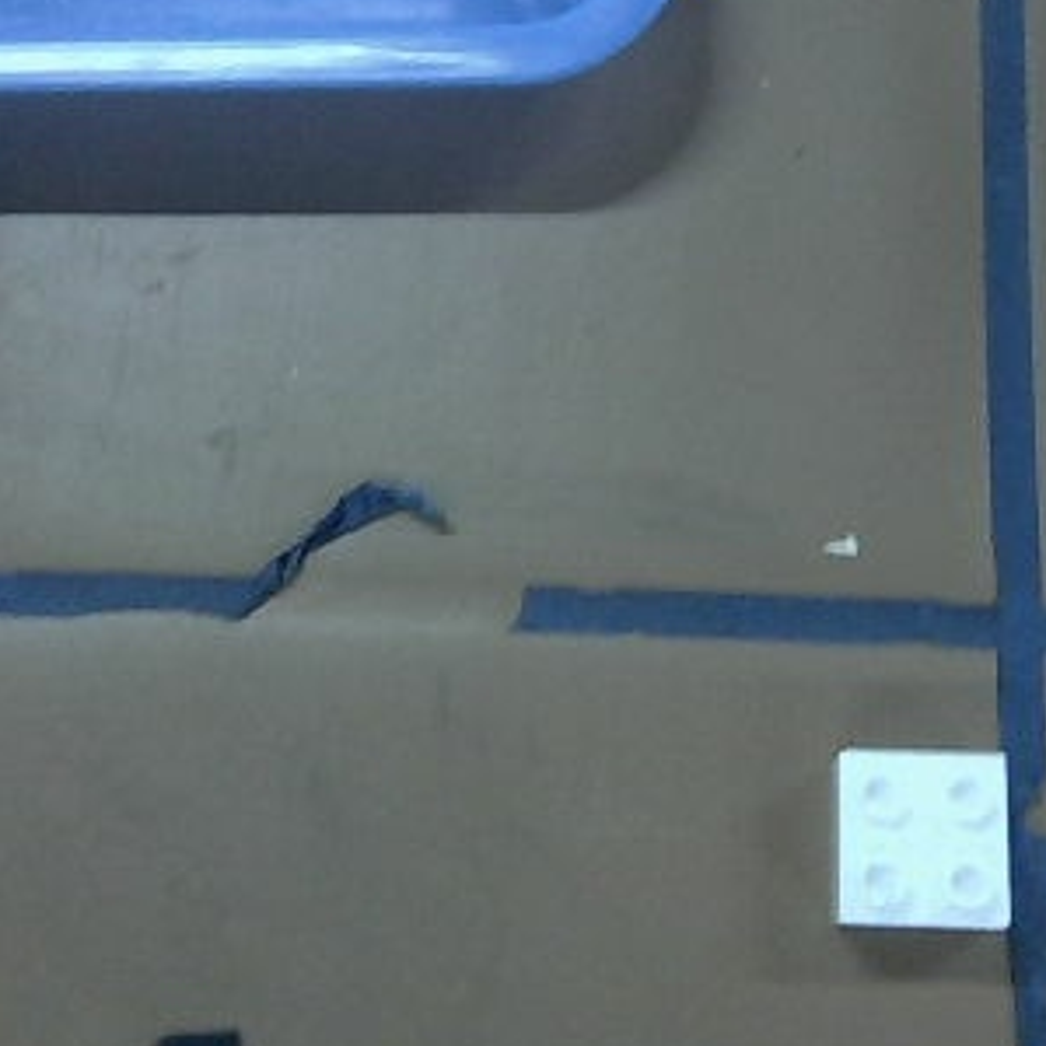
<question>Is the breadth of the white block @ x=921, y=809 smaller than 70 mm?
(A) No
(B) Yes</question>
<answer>B</answer>
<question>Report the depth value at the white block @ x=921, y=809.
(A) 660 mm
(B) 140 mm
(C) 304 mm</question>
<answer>C</answer>
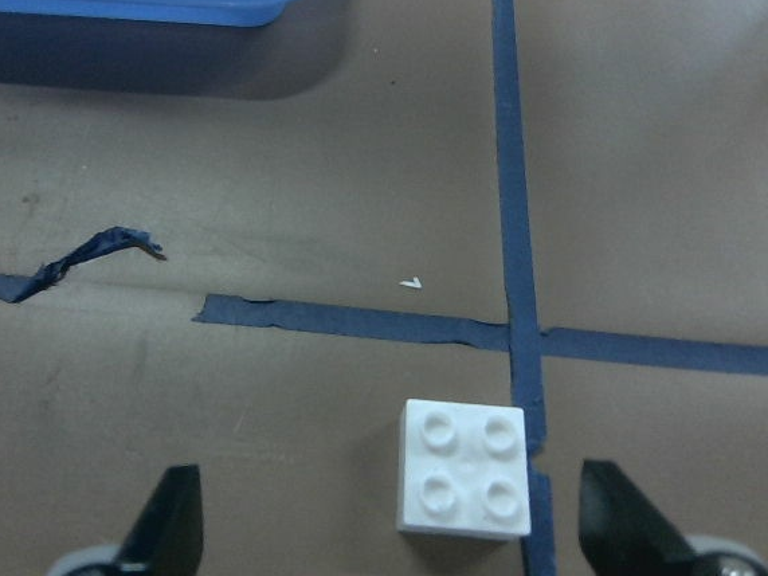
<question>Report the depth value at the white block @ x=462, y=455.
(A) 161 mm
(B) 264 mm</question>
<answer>A</answer>
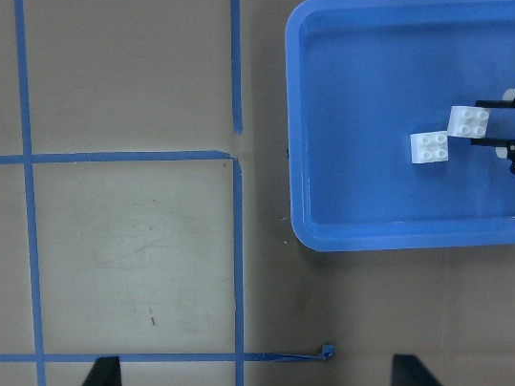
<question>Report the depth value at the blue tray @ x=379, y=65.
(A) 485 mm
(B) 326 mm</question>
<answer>A</answer>
